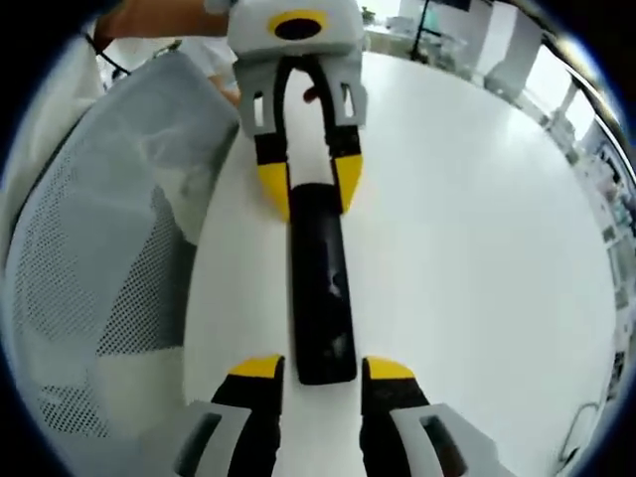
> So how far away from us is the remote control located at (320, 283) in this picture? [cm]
Maybe 14.2 centimeters.
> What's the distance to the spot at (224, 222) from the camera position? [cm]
17.3 centimeters or so.
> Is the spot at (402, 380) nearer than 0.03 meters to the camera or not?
no
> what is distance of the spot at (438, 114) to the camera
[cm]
That's 25.8 centimeters.
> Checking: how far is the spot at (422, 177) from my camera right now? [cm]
19.5 centimeters.
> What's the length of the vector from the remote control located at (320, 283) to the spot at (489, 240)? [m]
About 0.181 meters, straight-line.
